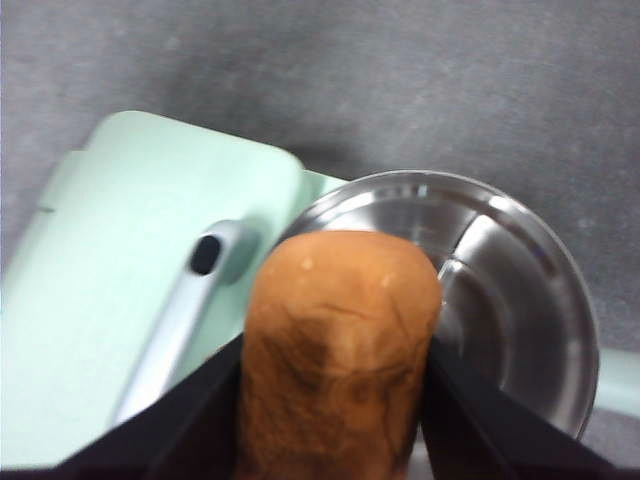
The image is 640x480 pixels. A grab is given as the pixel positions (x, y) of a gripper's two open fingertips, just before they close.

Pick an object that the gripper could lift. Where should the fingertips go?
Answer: [[166, 277], [222, 404]]

